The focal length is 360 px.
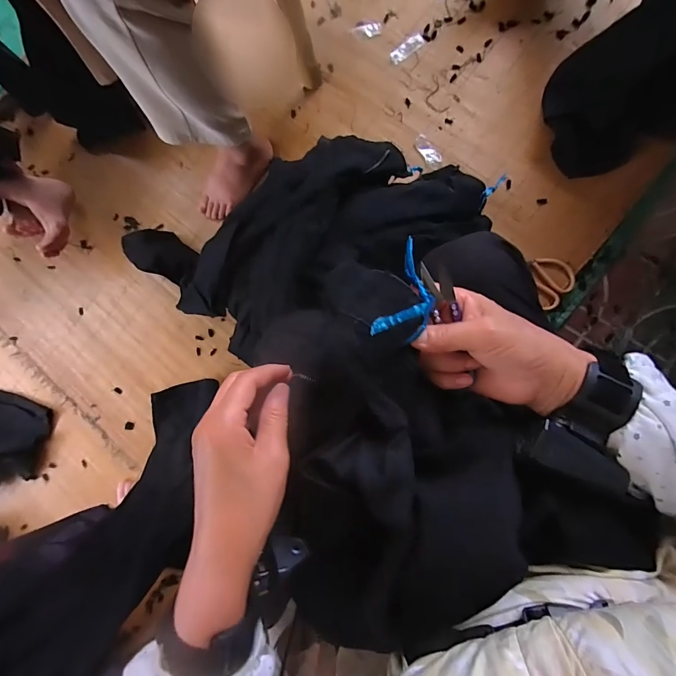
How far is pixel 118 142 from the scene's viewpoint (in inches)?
36.63

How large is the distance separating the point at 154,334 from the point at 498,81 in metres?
0.999

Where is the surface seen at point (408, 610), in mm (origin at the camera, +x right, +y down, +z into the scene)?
(49, 190, 253)

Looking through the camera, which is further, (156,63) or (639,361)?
(156,63)

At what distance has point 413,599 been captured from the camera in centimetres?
25.1

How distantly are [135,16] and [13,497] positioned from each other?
3.649ft

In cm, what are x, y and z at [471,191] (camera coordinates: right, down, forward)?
(26.5, -28.9, 71.8)

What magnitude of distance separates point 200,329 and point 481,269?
2.275ft

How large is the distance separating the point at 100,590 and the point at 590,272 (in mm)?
1048

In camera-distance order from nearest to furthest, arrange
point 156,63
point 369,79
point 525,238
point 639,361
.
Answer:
point 639,361 → point 156,63 → point 525,238 → point 369,79

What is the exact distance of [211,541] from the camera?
0.223 meters

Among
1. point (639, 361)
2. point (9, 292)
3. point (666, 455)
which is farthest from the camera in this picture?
point (9, 292)

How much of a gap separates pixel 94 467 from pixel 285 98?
1022 millimetres

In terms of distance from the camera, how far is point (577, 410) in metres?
0.254

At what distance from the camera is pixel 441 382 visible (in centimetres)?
27.6

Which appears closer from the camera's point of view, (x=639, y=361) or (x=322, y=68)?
(x=639, y=361)

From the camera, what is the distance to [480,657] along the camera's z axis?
0.695ft

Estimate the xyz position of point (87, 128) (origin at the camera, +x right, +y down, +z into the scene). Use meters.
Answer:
(-0.633, -0.530, 0.920)

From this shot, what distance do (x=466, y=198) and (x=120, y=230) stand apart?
2.723ft

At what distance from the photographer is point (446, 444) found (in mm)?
271

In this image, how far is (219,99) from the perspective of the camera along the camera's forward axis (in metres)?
0.710

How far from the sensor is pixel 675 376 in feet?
2.359
